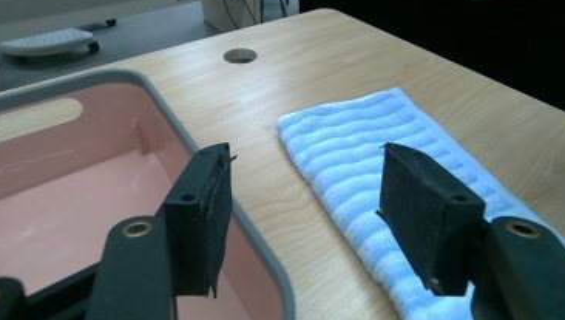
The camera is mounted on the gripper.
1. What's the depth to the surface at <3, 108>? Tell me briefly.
Along the camera's viewing axis, the surface at <3, 108> is 24.8 centimetres out.
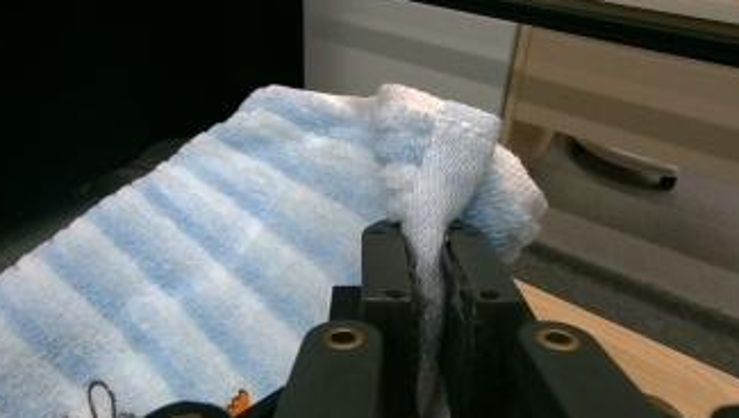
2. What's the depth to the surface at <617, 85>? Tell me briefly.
Along the camera's viewing axis, the surface at <617, 85> is 122.9 centimetres out.
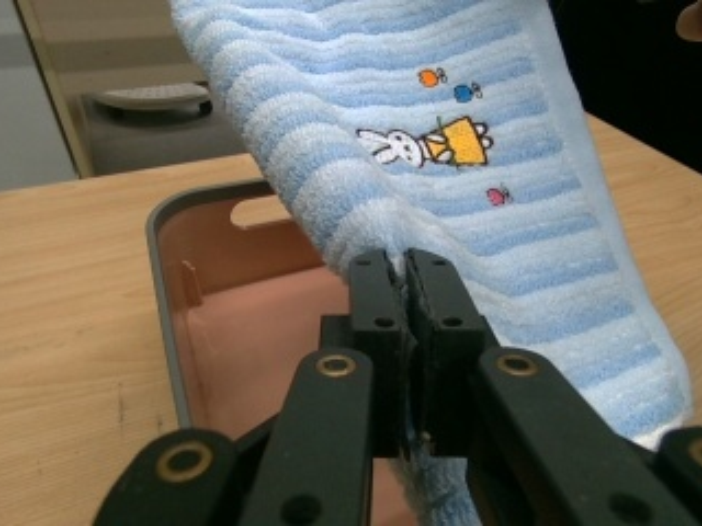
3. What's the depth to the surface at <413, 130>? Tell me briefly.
Along the camera's viewing axis, the surface at <413, 130> is 18.7 centimetres out.
